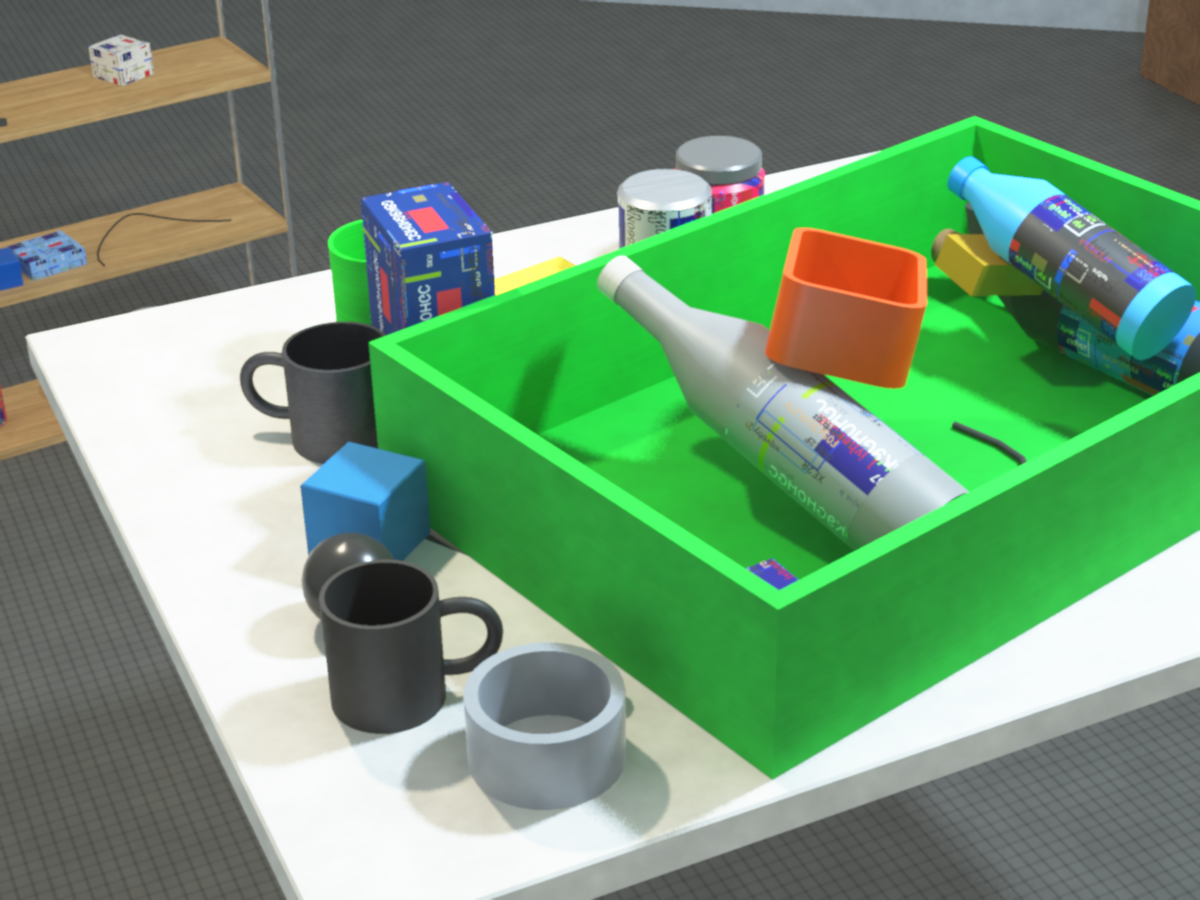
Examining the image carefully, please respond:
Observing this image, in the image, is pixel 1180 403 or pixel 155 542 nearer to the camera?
pixel 1180 403

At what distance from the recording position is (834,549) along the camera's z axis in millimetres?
1340

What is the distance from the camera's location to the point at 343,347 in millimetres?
1483

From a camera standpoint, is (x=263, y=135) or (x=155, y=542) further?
(x=263, y=135)

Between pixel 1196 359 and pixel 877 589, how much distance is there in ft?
1.39

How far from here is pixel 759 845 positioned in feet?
7.17

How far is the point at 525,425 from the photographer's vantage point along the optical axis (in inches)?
57.58

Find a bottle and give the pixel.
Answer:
(1077,258)

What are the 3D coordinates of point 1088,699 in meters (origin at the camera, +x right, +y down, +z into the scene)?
(0.295, 0.151, 1.216)

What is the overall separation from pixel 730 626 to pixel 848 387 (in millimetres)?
438

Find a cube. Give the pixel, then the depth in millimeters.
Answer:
(368, 499), 1299 millimeters

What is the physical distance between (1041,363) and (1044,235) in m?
0.14

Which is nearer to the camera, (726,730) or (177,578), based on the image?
(726,730)

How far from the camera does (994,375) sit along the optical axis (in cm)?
153.6

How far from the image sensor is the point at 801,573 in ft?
4.32

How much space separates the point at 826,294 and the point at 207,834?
121.4 cm

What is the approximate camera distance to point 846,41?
429.6cm

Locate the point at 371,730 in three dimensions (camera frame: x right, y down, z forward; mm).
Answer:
(-135, 166, 1190)

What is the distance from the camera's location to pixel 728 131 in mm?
3887
